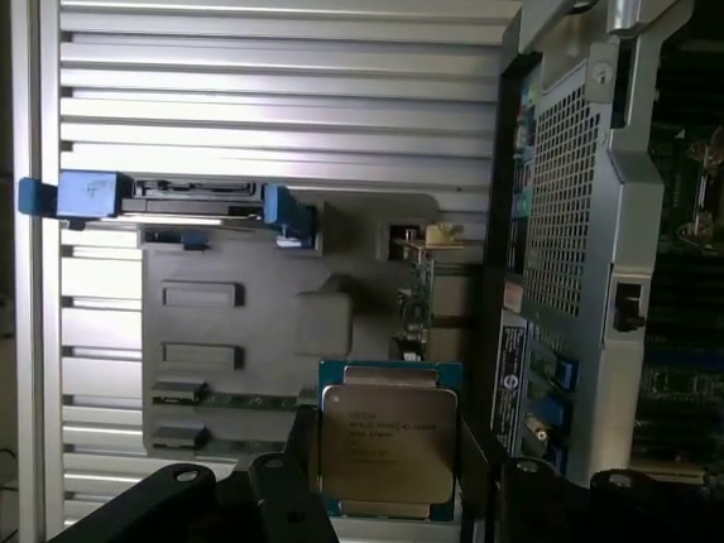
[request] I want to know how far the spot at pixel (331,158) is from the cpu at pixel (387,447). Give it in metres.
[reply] 0.26 metres
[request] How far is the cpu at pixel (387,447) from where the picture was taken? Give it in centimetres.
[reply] 15 centimetres
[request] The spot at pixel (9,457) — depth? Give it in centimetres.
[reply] 123 centimetres
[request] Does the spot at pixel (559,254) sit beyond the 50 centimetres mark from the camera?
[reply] no
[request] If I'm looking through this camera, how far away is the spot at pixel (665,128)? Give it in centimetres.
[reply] 35 centimetres
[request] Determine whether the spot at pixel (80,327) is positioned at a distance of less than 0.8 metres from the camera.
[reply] yes
